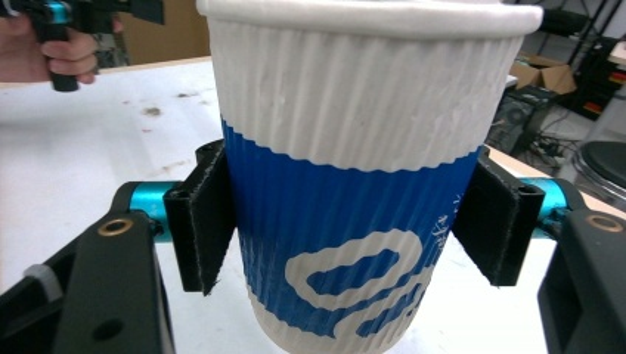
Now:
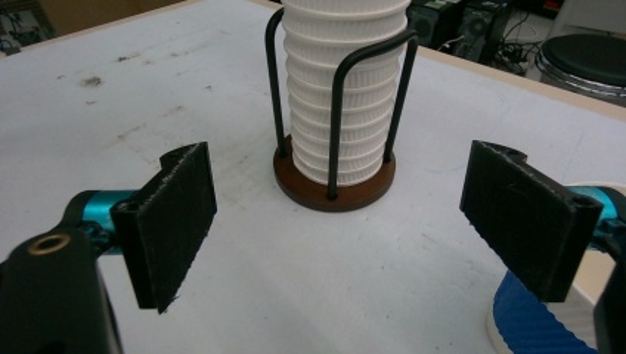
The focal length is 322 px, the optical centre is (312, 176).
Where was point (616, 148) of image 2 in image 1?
out of view
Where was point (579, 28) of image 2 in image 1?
[621, 135]
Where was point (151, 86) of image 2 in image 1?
[202, 125]
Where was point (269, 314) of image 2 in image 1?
out of view
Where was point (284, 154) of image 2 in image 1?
hidden
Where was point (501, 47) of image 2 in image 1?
[537, 139]
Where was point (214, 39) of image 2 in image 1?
hidden
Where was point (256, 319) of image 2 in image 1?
out of view
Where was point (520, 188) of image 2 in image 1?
on the gripper
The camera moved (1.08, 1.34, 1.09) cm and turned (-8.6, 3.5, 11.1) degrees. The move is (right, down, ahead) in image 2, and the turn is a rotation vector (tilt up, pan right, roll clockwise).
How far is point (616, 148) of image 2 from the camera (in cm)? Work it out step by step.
Match in image 1: out of view, so can't triangulate
Depth ≈ 30.3 cm
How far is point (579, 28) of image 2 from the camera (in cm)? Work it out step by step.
Match in image 1: (621, 135)
Lens distortion: small
With the camera's turn undone = (621, 135) rotated by (8.6, -3.5, -11.1) degrees = (580, 31)
Shift in y = 31 − 28 = 3 px, too small to triangulate
Depth ≈ 144.4 cm
